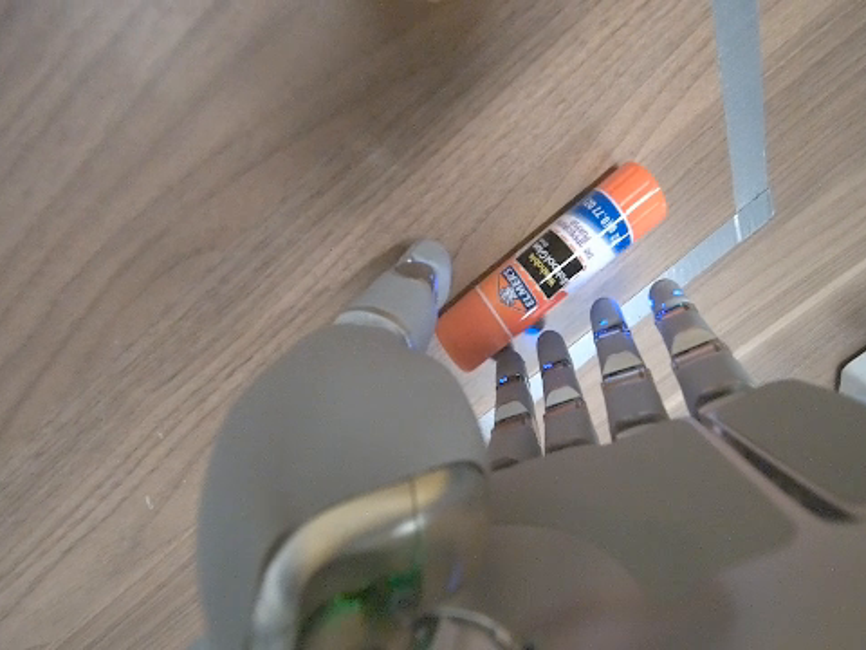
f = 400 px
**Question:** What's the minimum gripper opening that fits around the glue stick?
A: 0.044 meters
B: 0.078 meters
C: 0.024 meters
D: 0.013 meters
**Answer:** C

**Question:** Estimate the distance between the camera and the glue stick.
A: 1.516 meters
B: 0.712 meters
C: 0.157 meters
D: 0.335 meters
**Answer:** C

